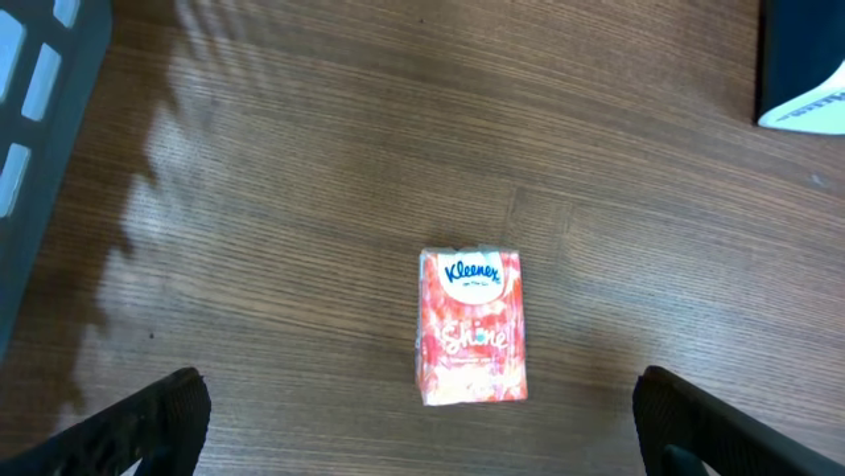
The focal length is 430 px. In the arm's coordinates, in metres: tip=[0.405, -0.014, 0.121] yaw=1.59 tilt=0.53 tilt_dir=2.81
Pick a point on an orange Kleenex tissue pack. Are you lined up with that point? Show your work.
Orange Kleenex tissue pack: pixel (470, 332)
Going straight down, the gripper lands at: (370, 310)
Gap right in the image ≈ 0.045 m
Gap up in the image ≈ -0.006 m
Image right, in the arm's axes = (cos(yaw), sin(yaw)) = (cos(1.59), sin(1.59)) = (-0.019, 1.000)
Image up, in the arm's axes = (-sin(yaw), cos(yaw)) = (-1.000, -0.019)
Move = gap right × image right + gap up × image up = 0.045 × (-0.019, 1.000) + (-0.006) × (-1.000, -0.019) = (0.005, 0.045) m
Target = tip + move = (0.405, -0.014) + (0.005, 0.045) = (0.410, 0.031) m
Length of the move = √(0.005² + 0.045²) = 0.045 m
Lined up (within 0.02 m)? 0.045 ≥ 0.02, so no
